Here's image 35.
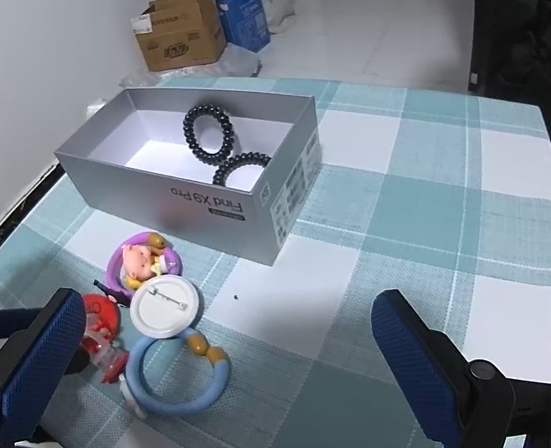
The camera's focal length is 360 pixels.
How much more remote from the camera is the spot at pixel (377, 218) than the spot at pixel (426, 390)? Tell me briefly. 16 centimetres farther.
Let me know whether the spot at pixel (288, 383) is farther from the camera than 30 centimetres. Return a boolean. false
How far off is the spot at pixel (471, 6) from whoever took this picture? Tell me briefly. 147 centimetres, roughly.
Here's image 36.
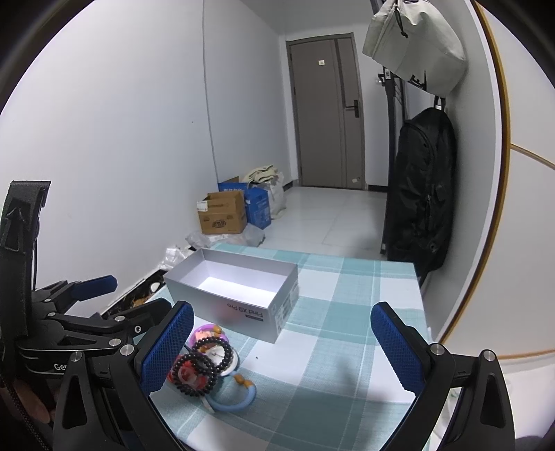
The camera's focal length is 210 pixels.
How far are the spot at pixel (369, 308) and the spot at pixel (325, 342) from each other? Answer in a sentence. I'd say 9 centimetres.
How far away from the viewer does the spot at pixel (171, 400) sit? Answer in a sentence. The spot at pixel (171, 400) sits about 16 centimetres away.
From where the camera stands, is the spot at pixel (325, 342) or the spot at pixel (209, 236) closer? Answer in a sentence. It looks like the spot at pixel (325, 342) is nearer.
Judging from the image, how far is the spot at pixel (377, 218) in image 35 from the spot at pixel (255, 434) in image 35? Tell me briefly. Just about 15 centimetres.
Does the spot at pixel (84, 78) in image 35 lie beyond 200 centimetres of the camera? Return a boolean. false
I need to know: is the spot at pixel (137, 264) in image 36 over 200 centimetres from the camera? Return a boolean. false
